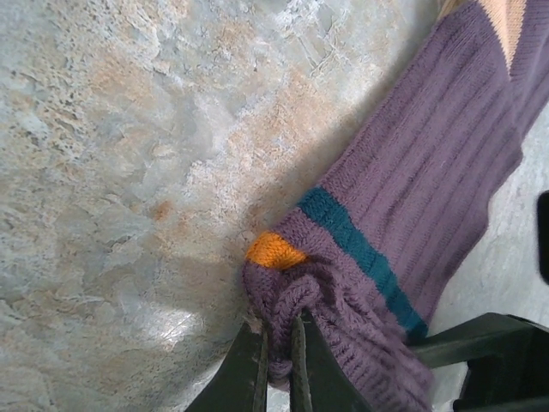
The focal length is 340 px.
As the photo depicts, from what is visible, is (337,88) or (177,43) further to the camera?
(337,88)

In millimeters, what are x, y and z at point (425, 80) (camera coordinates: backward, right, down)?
(-126, 57, -48)

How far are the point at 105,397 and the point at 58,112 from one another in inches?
2.52

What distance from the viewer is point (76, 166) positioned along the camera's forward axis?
0.068m

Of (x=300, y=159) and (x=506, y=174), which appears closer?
(x=300, y=159)

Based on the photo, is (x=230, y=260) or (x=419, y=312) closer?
(x=230, y=260)

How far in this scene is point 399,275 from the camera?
0.131 m

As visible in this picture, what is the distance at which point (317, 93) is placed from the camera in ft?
0.339

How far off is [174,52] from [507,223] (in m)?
0.213

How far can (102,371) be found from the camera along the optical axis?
7.6cm

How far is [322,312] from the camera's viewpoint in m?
0.101

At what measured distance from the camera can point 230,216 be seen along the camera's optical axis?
0.091 meters

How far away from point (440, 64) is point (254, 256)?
0.105 metres

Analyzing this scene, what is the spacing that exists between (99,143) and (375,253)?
93mm

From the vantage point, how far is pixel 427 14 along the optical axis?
5.18 inches

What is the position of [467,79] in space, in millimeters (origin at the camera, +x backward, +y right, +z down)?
(-142, 83, -55)

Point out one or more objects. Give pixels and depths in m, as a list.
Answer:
- sock [420, 189]: 0.132 m

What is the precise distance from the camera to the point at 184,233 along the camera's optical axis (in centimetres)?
8.4
